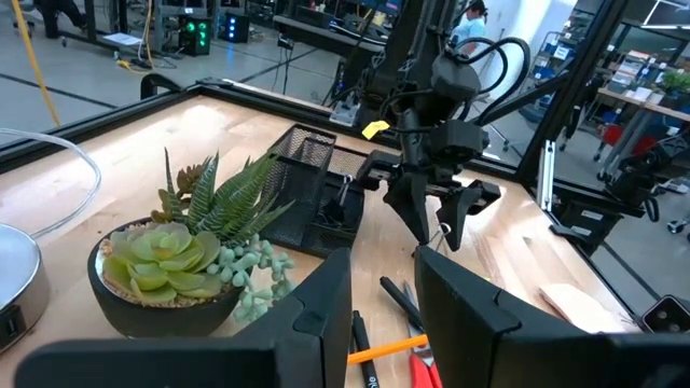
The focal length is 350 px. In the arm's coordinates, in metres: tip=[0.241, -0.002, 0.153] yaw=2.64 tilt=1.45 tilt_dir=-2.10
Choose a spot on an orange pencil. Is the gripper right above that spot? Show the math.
Orange pencil: at (362, 356)
Spot straight below the gripper: below the image
Error right in the image: about 0.043 m
Error up in the image: about 0.093 m
Image right, in the arm's axes = (cos(yaw), sin(yaw)) = (cos(2.64), sin(2.64)) = (-0.877, 0.481)
Image up, in the arm's axes = (-sin(yaw), cos(yaw)) = (-0.481, -0.877)
Move = error right * image right + error up * image up = 0.043 * (-0.877, 0.481) + 0.093 * (-0.481, -0.877) = (-0.082, -0.061) m
Target = tip + move = (0.241, -0.002) + (-0.082, -0.061) = (0.159, -0.063) m
Length of the move = sqrt((-0.082)^2 + (-0.061)^2) = 0.102 m
Lined up (within 0.02 m)? 0.102 >= 0.02, so no
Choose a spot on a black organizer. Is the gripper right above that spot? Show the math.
Black organizer: at (317, 237)
Spot straight below the gripper: below the image
Error right in the image: about -0.006 m
Error up in the image: about 0.224 m
Image right, in the arm's axes = (cos(yaw), sin(yaw)) = (cos(2.64), sin(2.64)) = (-0.877, 0.481)
Image up, in the arm's axes = (-sin(yaw), cos(yaw)) = (-0.481, -0.877)
Move = error right * image right + error up * image up = -0.006 * (-0.877, 0.481) + 0.224 * (-0.481, -0.877) = (-0.102, -0.199) m
Target = tip + move = (0.241, -0.002) + (-0.102, -0.199) = (0.139, -0.201) m
Length of the move = sqrt((-0.102)^2 + (-0.199)^2) = 0.224 m
Lined up (within 0.02 m)? 0.224 >= 0.02, so no
